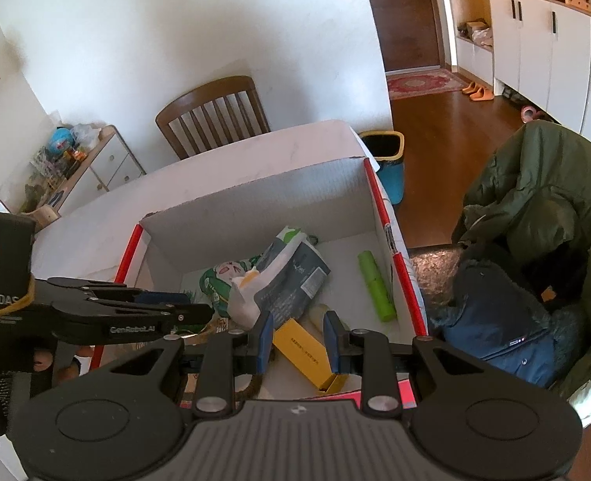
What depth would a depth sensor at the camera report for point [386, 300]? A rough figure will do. It's about 27 centimetres away.
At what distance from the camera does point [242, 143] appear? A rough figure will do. Estimated at 60 centimetres.
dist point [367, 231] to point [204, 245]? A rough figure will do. 20 centimetres or so.
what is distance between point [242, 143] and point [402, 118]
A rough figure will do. Close to 170 centimetres.
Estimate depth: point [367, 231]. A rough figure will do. The depth is 35 centimetres.
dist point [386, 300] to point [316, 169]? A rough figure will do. 15 centimetres or so.
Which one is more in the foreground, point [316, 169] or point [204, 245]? Closer: point [316, 169]
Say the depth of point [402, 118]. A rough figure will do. Around 189 centimetres.
